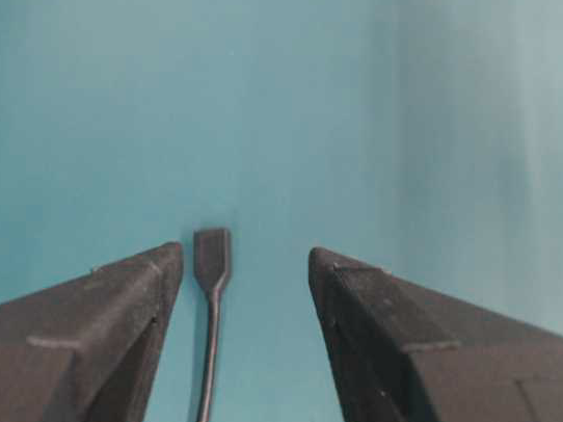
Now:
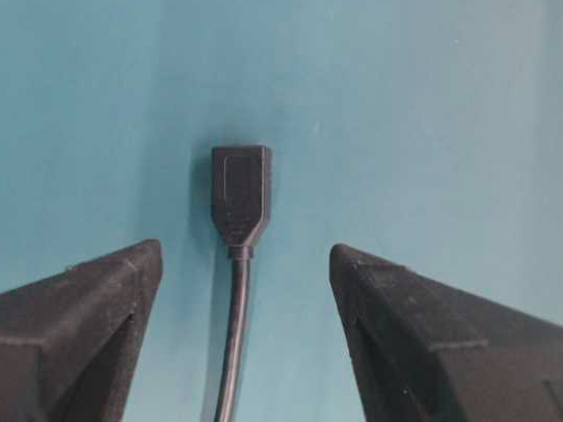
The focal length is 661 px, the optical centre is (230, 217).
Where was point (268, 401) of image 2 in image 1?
[236, 411]
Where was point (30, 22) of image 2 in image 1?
[73, 157]
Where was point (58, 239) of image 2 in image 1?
hidden
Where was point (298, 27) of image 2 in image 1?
[247, 157]
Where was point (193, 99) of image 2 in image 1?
[180, 202]
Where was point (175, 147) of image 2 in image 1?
[167, 233]
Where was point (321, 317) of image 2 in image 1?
[272, 347]
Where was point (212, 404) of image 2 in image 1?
[194, 414]
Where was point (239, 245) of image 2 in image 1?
[212, 289]
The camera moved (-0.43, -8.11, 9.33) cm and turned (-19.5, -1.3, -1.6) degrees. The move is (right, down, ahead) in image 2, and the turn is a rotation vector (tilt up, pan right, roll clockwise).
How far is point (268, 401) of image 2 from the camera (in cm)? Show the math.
Same point in image 1: (236, 411)
Lens distortion: small
Without the rotation = (236, 411) rotated by (19.5, 1.3, 1.6) degrees = (248, 181)
Disparity in y = 181 - 401 = -220 px
Pixels from centre = 181 - 217 = -36 px
Depth = (focal length · move down - pixels from centre · move ahead) / disparity = (661 · (-8.11) - (-36) · 9.33) / (-220) = (-5360.71 - (-335.88)) / (-220) = -5024.83 / (-220) = 22.8 cm
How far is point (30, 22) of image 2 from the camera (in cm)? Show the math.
Same point in image 1: (73, 157)
Lens distortion: small
Without the rotation = (73, 157) rotated by (19.5, 1.3, 1.6) degrees = (80, -91)
Disparity in y = -91 - 22 = -113 px
Pixels from centre = -91 - 217 = -308 px
Depth = (focal length · move down - pixels from centre · move ahead) / disparity = (661 · (-8.11) - (-308) · 9.33) / (-113) = (-5360.71 - (-2873.64)) / (-113) = -2487.07 / (-113) = 22.0 cm
